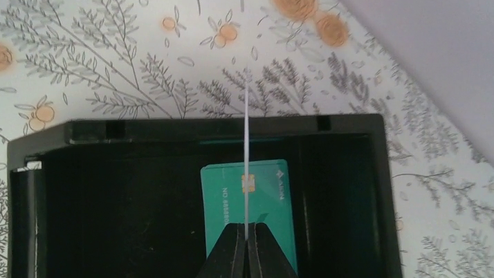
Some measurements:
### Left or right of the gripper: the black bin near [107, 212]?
Left.

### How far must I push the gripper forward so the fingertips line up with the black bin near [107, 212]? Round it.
0.07 meters.

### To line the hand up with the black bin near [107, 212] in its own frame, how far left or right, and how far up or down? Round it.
0.09 meters left / 0.05 meters down.

